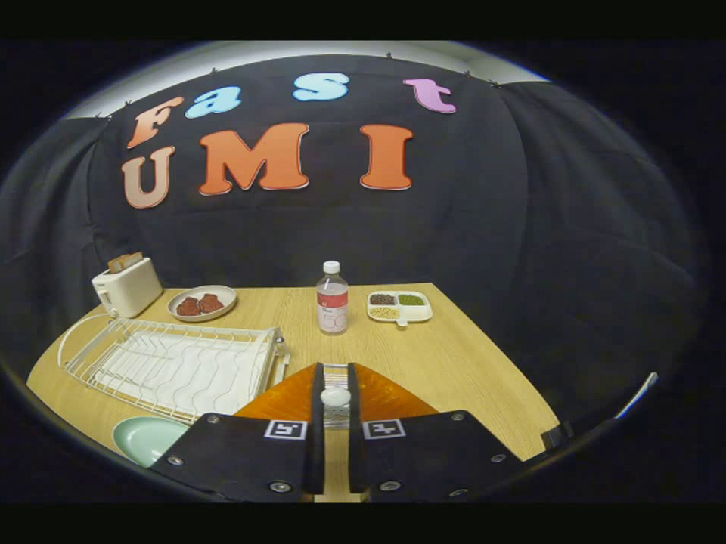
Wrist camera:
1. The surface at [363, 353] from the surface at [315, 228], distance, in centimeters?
44.9 cm
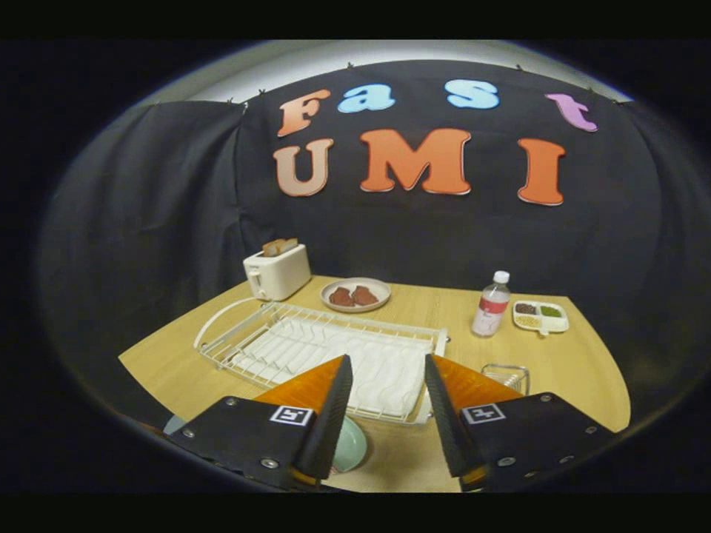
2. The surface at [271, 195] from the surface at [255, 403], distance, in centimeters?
104.5 cm
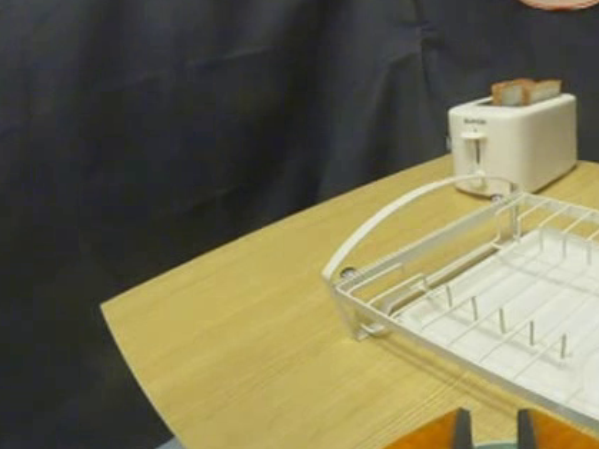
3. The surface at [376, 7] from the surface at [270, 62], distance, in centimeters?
29.5 cm
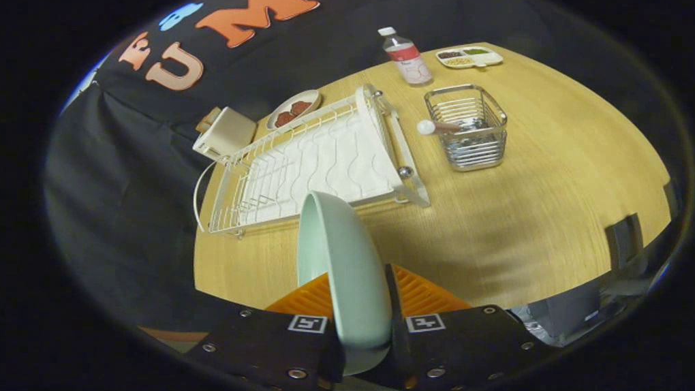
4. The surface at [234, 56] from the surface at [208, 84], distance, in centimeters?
19.1 cm
